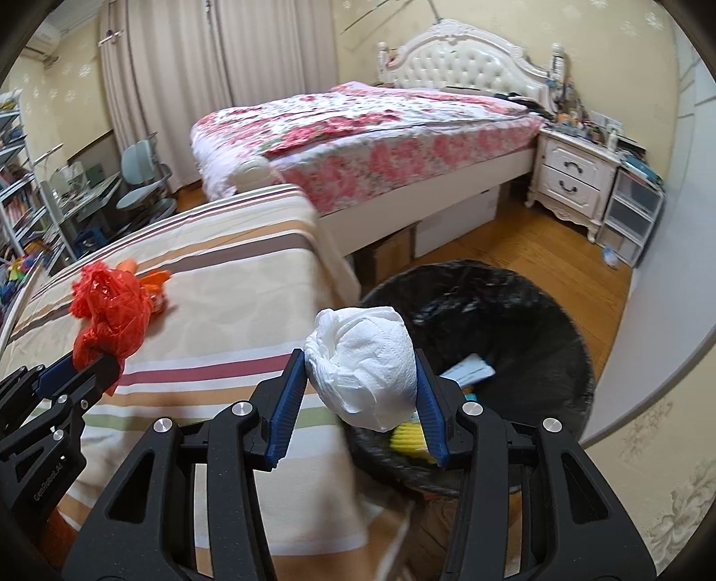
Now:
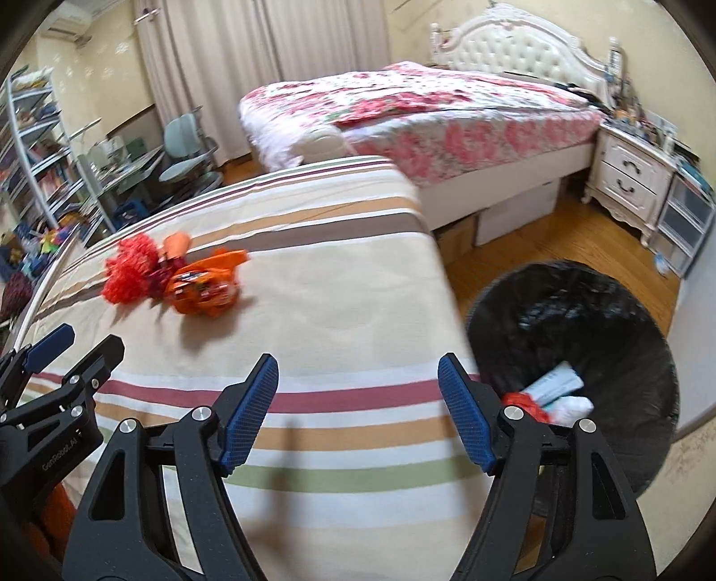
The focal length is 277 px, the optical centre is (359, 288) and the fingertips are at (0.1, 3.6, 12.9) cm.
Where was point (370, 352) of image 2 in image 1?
[245, 337]
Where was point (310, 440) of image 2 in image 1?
[199, 399]
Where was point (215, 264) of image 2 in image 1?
[148, 281]
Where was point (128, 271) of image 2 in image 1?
[89, 291]
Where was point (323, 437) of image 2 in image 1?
[206, 396]
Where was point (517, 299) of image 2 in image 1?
[407, 298]
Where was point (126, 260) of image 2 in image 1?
[88, 282]
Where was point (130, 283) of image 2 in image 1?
[91, 301]
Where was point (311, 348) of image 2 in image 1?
[207, 338]
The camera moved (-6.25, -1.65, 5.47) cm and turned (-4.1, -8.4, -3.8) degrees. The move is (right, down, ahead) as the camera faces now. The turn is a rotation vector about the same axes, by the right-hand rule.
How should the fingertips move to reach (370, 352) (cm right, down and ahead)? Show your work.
Match in image 1: (245, 337)
Lens distortion: too large to triangulate
Estimated depth ≈ 14.5 cm
Right of the camera = (x - centre x) × depth / focal length = (370 - 359) × 14.5 / 277 = 0.6 cm
Down from the camera = (y - centre y) × depth / focal length = (352 - 288) × 14.5 / 277 = 3.4 cm
Offset = (right, down, depth) - fingertips = (0.6, 3.4, 14.5) - (0.1, 3.6, 12.9) = (0.5, -0.2, 1.6) cm
If I closed now, would that point be between the fingertips? no
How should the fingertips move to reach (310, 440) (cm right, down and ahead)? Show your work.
Match in image 1: (199, 399)
Lens distortion: large, but it mostly cancels out here
With the camera's turn undone = (199, 399) rotated by (4.1, 8.4, 3.8) degrees = (247, 361)
Parallax in y = 361 - 440 = -79 px
Pixels from centre = 361 - 288 = 73 px
Depth = (focal length × move down - pixels from centre × move ahead) / parallax = (277 × (-1.65) - 73 × 5.47) / (-79) = (-457.05 - 399.31) / (-79) = -856.36 / (-79) = 10.8 cm
Right of the camera ≈ -2.1 cm
Down from the camera ≈ 6.8 cm
Offset = (right, down, depth) - fingertips = (-2.1, 6.8, 10.8) - (0.1, 3.6, 12.9) = (-2.2, 3.2, -2.1) cm
If I closed now, would that point be between the fingertips? no
